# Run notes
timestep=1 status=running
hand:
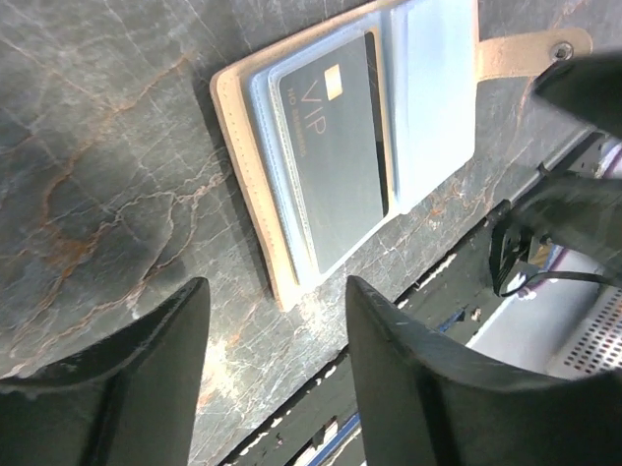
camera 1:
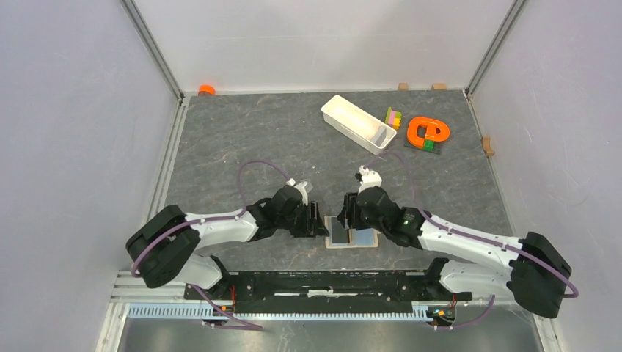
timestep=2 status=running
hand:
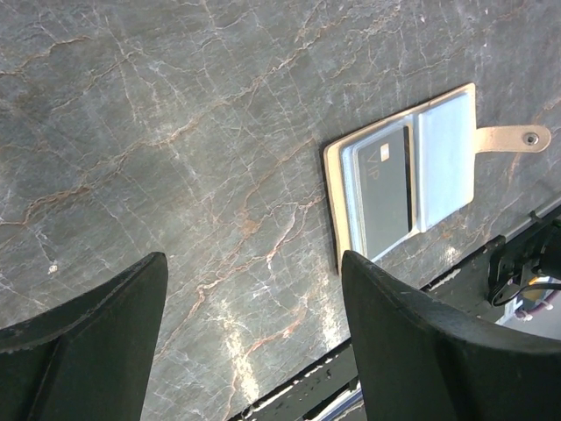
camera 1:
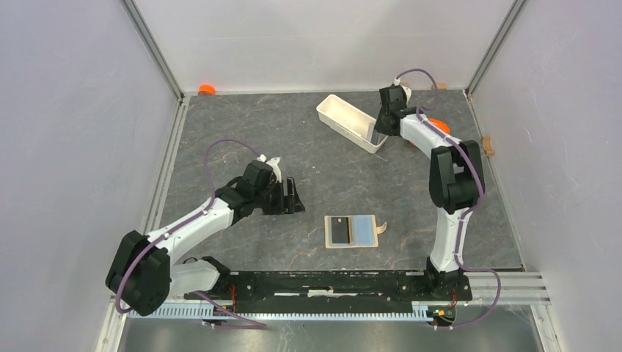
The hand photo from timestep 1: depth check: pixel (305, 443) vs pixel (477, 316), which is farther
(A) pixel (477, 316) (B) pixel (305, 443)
A
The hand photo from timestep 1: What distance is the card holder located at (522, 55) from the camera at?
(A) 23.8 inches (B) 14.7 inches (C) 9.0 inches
C
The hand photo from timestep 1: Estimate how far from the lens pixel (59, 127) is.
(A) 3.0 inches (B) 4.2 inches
B
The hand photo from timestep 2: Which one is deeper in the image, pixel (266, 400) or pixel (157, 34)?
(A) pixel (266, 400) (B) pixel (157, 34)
A
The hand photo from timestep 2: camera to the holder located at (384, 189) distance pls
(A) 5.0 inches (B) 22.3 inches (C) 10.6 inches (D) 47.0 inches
C
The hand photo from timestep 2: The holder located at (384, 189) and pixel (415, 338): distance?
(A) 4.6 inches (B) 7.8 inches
B
